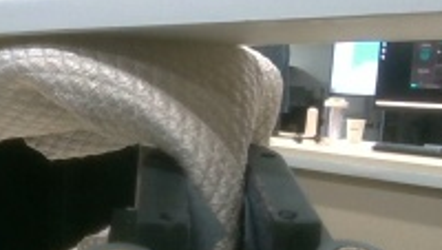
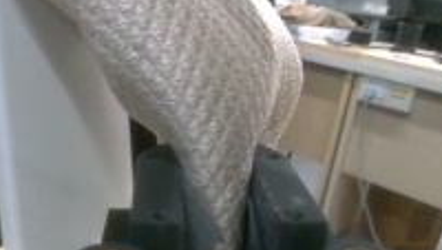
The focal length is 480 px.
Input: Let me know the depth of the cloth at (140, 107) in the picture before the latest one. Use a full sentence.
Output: From the lens, the cloth at (140, 107) in the picture before the latest one is about 0.09 metres away.
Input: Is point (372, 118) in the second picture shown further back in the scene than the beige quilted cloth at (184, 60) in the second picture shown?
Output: yes
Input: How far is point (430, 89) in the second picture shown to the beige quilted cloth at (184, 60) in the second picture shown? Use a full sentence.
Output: The actual distance between point (430, 89) in the second picture shown and the beige quilted cloth at (184, 60) in the second picture shown is close to 1.63 metres.
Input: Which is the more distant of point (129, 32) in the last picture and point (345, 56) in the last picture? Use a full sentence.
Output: Between point (129, 32) in the last picture and point (345, 56) in the last picture, the greater distance from the camera belongs to point (345, 56) in the last picture.
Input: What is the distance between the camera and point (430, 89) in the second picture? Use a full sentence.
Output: The camera is separated from point (430, 89) in the second picture by 1.58 metres.
